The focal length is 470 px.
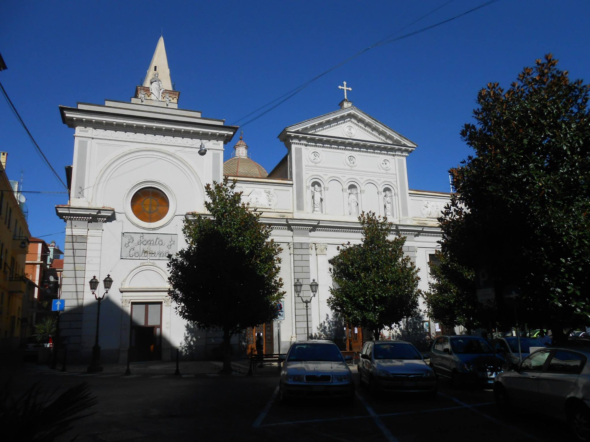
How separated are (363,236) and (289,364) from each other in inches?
764

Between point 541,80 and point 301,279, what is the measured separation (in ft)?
62.8

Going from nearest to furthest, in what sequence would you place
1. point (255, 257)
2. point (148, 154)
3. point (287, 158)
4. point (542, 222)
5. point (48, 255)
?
1. point (542, 222)
2. point (255, 257)
3. point (148, 154)
4. point (287, 158)
5. point (48, 255)

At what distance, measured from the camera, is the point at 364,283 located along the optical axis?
939 inches

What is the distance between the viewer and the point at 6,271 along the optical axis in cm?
3591

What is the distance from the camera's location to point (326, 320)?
28.4 metres

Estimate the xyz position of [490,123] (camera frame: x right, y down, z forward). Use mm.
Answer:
(5234, -2623, 12438)

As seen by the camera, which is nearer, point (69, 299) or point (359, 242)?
point (69, 299)

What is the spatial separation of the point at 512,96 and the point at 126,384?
1411 centimetres

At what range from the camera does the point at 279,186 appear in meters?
29.4

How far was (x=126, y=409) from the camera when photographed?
1006cm

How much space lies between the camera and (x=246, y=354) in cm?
2708

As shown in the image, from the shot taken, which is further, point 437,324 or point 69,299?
point 437,324

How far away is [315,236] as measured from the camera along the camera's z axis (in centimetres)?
2947

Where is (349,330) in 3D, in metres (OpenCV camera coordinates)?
(3.39, 6.83, 28.98)

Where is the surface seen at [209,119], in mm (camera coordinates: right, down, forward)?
(-5099, -6044, 27578)

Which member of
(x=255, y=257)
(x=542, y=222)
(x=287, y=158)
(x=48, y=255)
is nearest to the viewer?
(x=542, y=222)

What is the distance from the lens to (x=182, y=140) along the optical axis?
27.2 m

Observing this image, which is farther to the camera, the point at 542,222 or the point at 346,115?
the point at 346,115

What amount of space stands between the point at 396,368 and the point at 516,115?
683cm

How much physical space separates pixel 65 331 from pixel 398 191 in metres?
21.9

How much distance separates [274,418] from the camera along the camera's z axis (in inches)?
355

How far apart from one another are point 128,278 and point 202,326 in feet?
21.3
